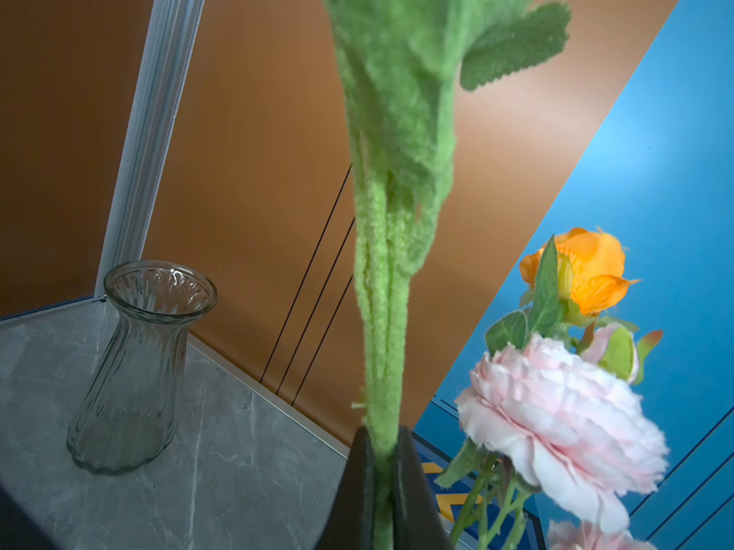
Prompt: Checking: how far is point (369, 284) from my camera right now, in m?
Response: Approximately 0.072 m.

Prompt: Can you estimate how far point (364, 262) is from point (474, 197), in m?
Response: Approximately 0.396 m.

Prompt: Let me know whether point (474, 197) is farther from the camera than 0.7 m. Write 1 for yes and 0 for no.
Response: 0

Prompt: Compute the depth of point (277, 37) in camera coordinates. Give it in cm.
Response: Approximately 46.3 cm.

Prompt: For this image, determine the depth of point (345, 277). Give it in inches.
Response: Approximately 20.0 in.

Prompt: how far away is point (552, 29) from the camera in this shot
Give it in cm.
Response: Approximately 6.1 cm.

